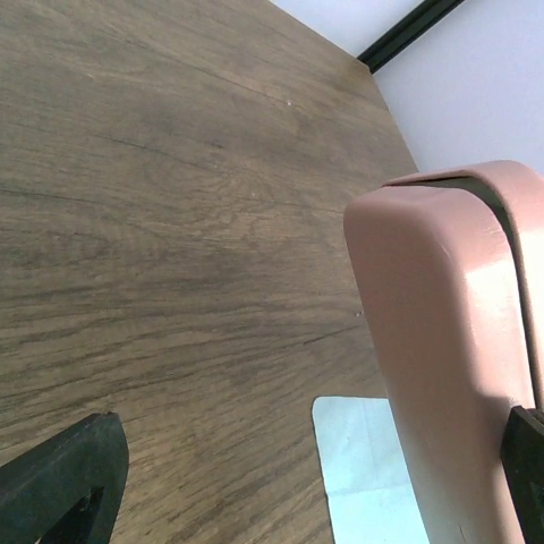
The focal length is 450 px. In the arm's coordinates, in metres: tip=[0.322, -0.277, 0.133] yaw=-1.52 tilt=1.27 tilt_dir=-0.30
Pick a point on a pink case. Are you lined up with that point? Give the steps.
Pink case: at (441, 278)
Going straight down, the gripper lands at: (63, 516)
Gap right in the image: about 0.000 m
Gap up in the image: about 0.024 m
Image right, in the arm's axes = (cos(yaw), sin(yaw)) = (cos(-1.52), sin(-1.52)) = (0.051, -0.999)
Image up, in the arm's axes = (-sin(yaw), cos(yaw)) = (0.999, 0.051)
Move = gap right * image right + gap up * image up = 0.000 * (0.051, -0.999) + 0.024 * (0.999, 0.051) = (0.024, 0.001) m
Goal = tip + move = (0.322, -0.277) + (0.024, 0.001) = (0.346, -0.276) m
Distance to move = sqrt(0.024^2 + 0.001^2) = 0.024 m
Lined up (within 0.02 m)? 0.024 >= 0.02, so no
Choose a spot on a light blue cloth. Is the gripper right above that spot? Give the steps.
Light blue cloth: at (371, 499)
Going straight down, the gripper lands at: (63, 516)
Gap right in the image: about 0.186 m
Gap up in the image: about 0.035 m
Image right, in the arm's axes = (cos(yaw), sin(yaw)) = (cos(-1.52), sin(-1.52)) = (0.051, -0.999)
Image up, in the arm's axes = (-sin(yaw), cos(yaw)) = (0.999, 0.051)
Move = gap right * image right + gap up * image up = 0.186 * (0.051, -0.999) + 0.035 * (0.999, 0.051) = (0.044, -0.184) m
Goal = tip + move = (0.322, -0.277) + (0.044, -0.184) = (0.366, -0.461) m
Distance to move = sqrt(0.044^2 + (-0.184)^2) = 0.189 m
Lined up (within 0.02 m)? 0.189 >= 0.02, so no
